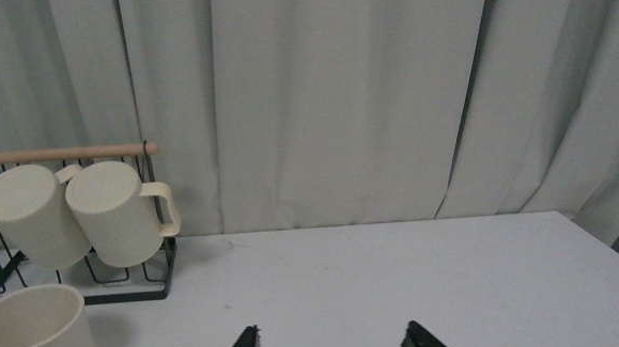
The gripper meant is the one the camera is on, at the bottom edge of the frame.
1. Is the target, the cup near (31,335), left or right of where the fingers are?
left
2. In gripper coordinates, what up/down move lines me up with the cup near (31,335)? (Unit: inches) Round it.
down 9 in
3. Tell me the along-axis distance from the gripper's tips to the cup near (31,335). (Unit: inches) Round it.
about 9 in
